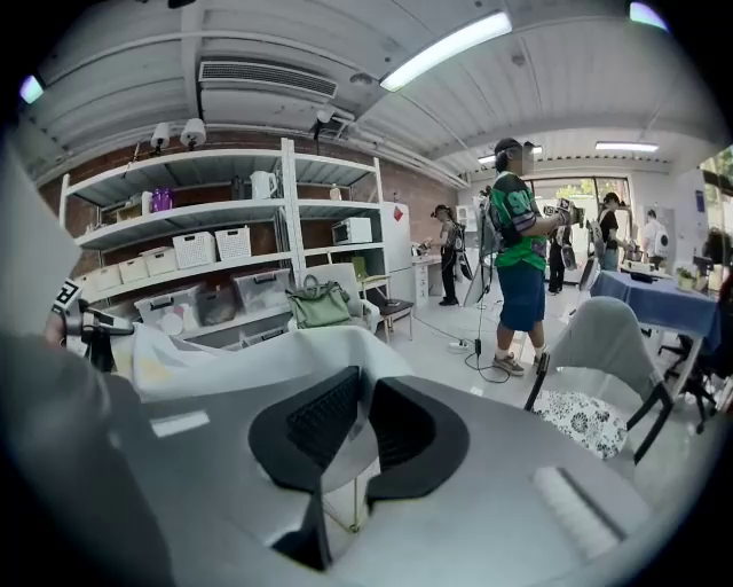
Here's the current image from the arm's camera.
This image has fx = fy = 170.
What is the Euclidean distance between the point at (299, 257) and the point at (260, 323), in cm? Best guess: 64.6 centimetres.
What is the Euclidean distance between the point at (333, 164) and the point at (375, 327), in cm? Best guess: 151.3 centimetres.
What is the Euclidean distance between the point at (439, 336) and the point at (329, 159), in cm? Best guess: 208.4 centimetres.
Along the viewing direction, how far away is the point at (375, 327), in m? It's 1.189 metres away.
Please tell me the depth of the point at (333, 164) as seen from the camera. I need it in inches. Approximately 56.3 inches.
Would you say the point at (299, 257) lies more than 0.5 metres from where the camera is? Yes
